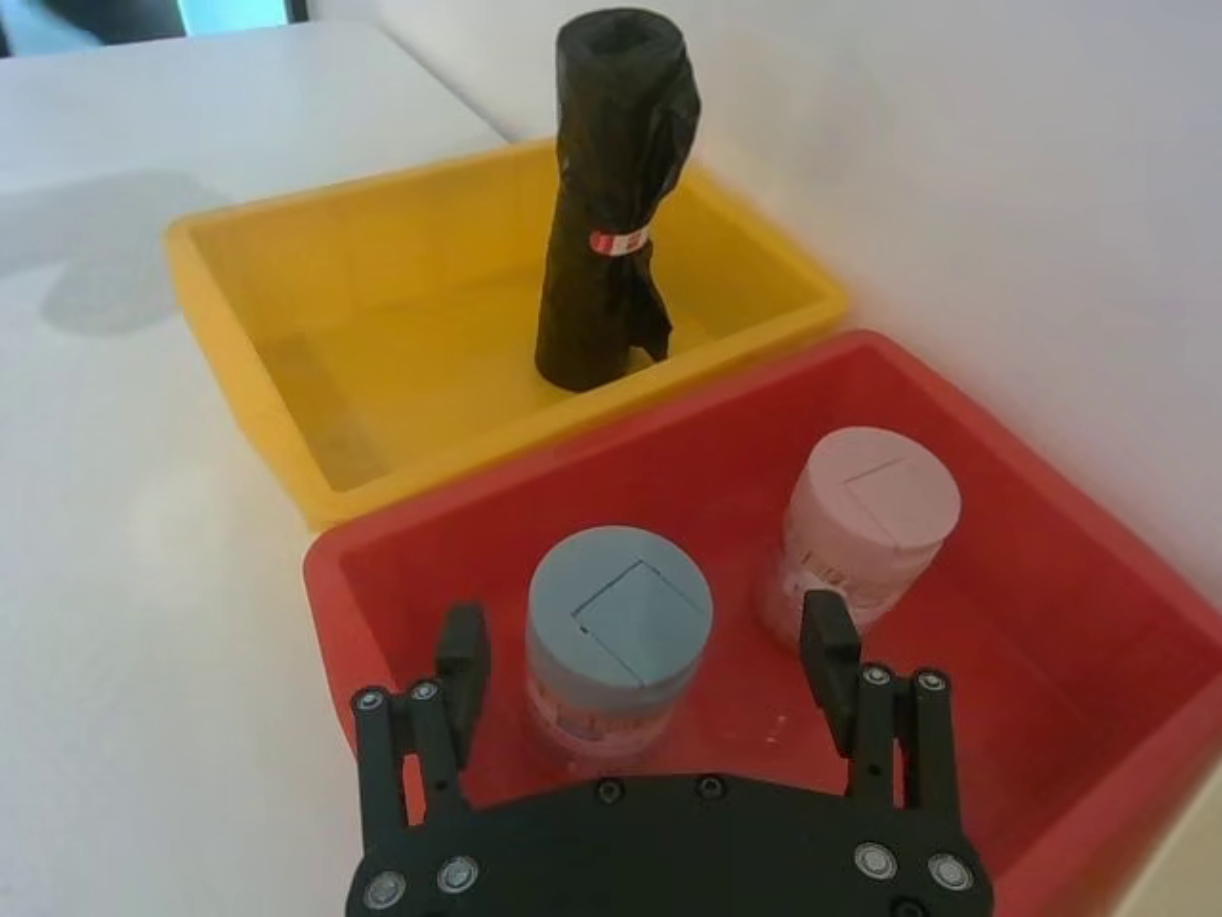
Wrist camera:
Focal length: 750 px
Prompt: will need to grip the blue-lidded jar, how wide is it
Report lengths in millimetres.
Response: ~46 mm

